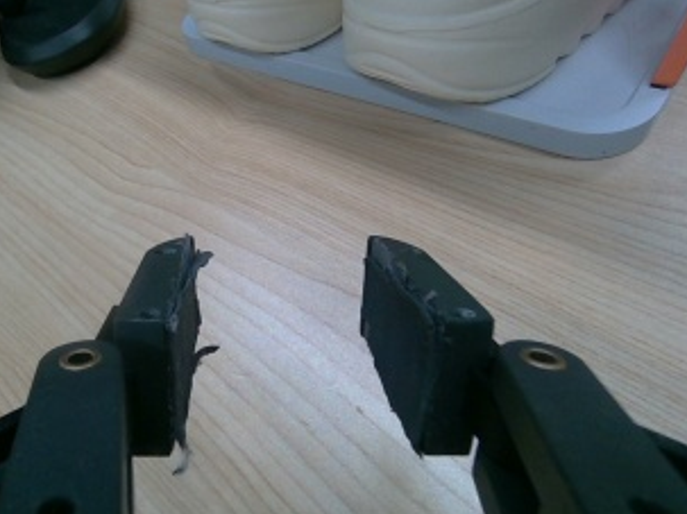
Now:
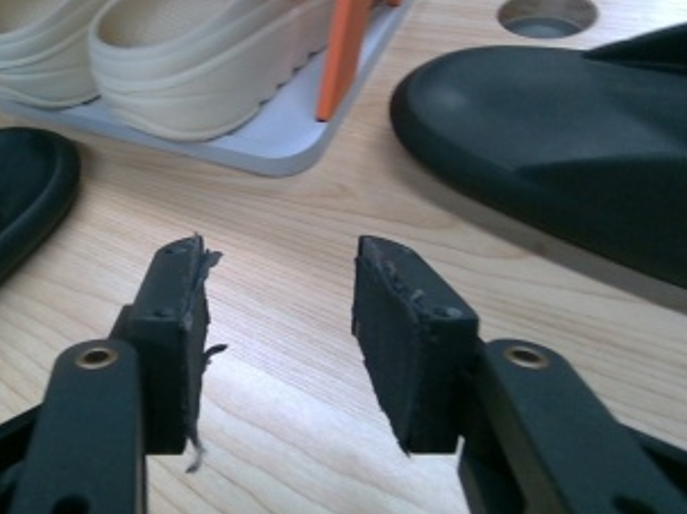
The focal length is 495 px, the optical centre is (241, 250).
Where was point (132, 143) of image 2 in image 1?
[362, 101]
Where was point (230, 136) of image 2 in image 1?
[515, 101]
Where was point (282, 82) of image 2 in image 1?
[589, 32]
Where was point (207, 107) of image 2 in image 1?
[502, 58]
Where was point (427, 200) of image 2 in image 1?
out of view
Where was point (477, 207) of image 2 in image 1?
out of view
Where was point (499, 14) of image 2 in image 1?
out of view
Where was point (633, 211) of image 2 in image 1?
out of view
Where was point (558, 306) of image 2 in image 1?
out of view
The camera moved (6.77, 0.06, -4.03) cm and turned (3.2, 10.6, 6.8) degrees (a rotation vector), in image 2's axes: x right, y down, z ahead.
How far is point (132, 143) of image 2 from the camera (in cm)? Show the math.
Same point in image 1: (362, 101)
Lens distortion: small
Corrected for the turn = (362, 101) rotated by (-3.2, -10.6, -6.8) degrees = (251, 126)
Parallax in x = 251 - 132 = 119 px
Pixels from centre = 251 - 241 = 10 px
Depth = (focal length · move right - pixels from centre · move ahead) / parallax = (495 · 6.77 - 10 · (-4.03)) / 119 = (3351.15 - (-40.3)) / 119 = 3391.45 / 119 = 28.5 cm
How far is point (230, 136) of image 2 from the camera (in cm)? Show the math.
Same point in image 1: (515, 101)
Lens distortion: small
Corrected for the turn = (515, 101) rotated by (-3.2, -10.6, -6.8) degrees = (387, 117)
Parallax in x = 387 - 230 = 157 px
Pixels from centre = 387 - 241 = 146 px
Depth = (focal length · move right - pixels from centre · move ahead) / parallax = (495 · 6.77 - 146 · (-4.03)) / 157 = (3351.15 - (-588.38)) / 157 = 3939.53 / 157 = 25.1 cm
